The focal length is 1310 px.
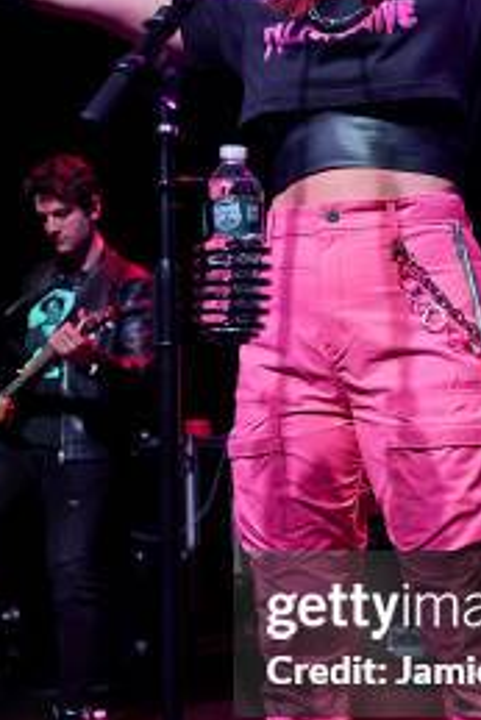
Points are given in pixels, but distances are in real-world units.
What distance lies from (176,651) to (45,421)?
119 inches

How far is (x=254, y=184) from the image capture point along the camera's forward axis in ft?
7.23

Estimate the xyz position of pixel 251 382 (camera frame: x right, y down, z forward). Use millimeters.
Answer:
(22, 41, 2453)

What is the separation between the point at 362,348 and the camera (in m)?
2.30

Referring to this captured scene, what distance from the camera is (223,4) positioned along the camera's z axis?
8.46ft

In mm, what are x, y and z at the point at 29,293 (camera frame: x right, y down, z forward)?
(-786, -251, 5013)

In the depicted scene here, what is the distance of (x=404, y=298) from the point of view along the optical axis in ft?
7.46

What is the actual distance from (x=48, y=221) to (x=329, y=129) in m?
2.70

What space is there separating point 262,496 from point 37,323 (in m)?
2.67

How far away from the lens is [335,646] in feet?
7.95

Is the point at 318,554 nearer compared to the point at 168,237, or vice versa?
the point at 168,237

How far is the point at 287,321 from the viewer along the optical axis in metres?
2.40

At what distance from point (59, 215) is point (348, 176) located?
8.83 feet

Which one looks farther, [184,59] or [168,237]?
[184,59]

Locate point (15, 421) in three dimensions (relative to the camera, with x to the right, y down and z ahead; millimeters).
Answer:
(-804, 219, 4818)

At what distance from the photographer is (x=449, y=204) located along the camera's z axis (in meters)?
2.32

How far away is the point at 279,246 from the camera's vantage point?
2.43m

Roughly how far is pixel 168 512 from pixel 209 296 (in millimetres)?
378

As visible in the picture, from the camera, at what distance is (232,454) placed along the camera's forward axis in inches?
97.9

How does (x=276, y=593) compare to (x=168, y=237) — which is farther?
(x=276, y=593)

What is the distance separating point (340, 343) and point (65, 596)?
8.61 feet
